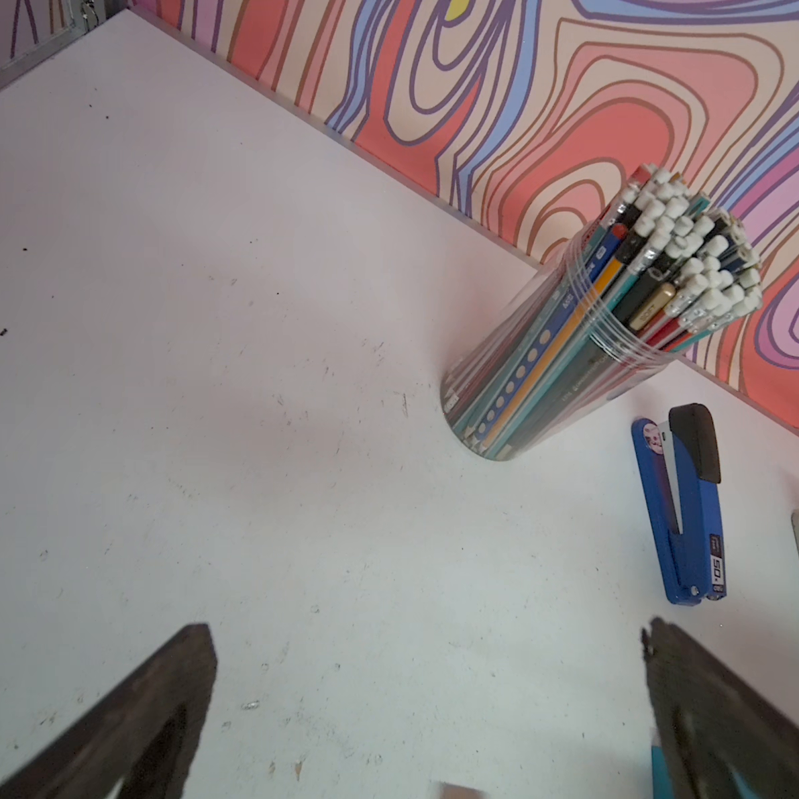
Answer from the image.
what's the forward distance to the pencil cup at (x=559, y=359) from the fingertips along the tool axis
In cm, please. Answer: 16.5 centimetres or so.
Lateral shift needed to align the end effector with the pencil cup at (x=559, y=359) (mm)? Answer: Something like 73 millimetres right.
